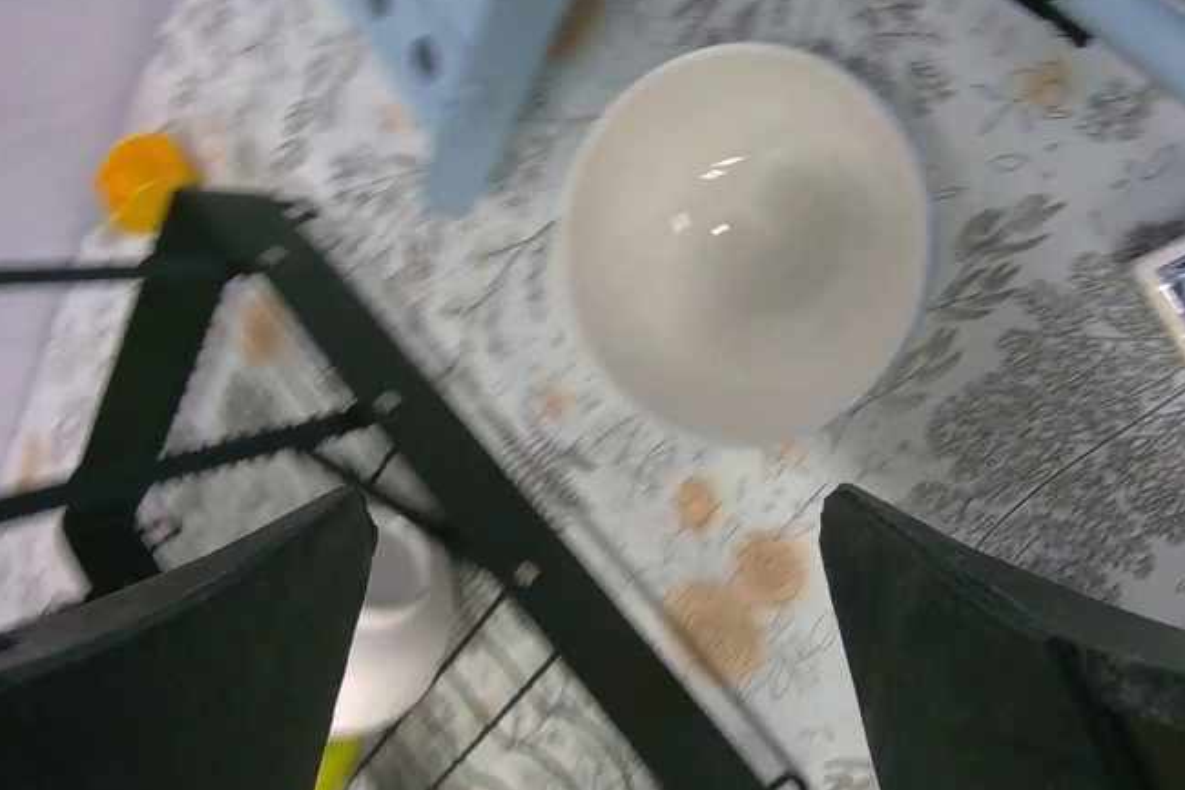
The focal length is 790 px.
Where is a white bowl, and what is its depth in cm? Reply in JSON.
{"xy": [737, 276], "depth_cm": 29.6}
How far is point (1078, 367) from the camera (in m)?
0.24
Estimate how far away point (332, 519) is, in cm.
12.8
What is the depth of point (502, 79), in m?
0.28
